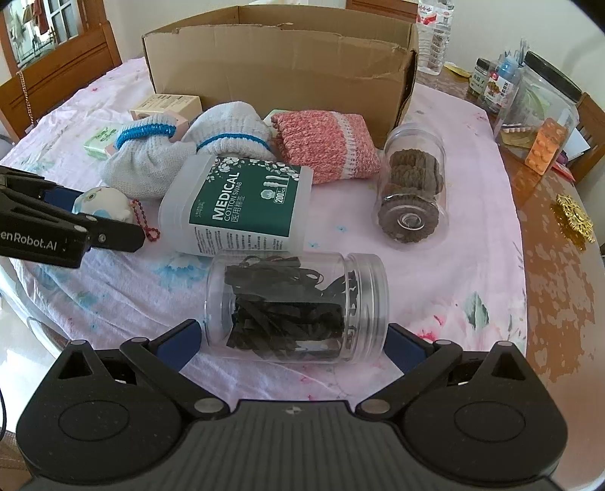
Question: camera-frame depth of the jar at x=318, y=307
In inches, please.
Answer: 4.5 in

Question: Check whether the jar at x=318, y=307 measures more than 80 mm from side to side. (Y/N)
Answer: N

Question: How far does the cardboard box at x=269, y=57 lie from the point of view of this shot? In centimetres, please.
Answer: 20.0 cm

